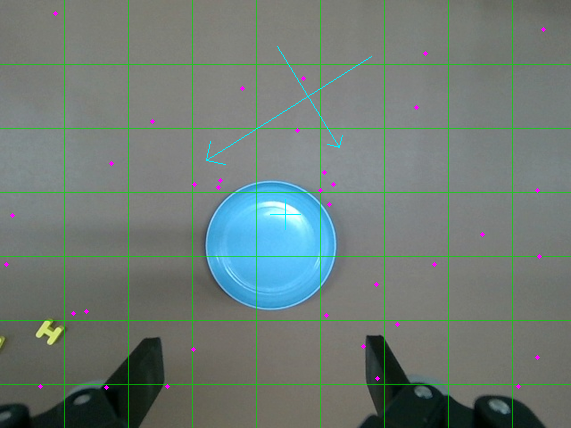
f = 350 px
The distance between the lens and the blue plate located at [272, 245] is 54.1 cm.
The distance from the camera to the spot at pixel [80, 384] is 54.8 cm.
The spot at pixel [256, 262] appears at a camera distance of 54.1 cm.
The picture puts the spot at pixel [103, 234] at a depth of 53.4 cm.
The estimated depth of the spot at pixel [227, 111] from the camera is 53.1 cm.
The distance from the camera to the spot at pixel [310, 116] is 53.7 cm.
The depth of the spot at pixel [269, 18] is 52.7 cm.
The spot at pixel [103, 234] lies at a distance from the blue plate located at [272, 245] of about 26.4 cm.
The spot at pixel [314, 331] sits 55.6 cm from the camera.
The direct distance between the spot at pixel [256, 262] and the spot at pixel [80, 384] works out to 34.5 cm.
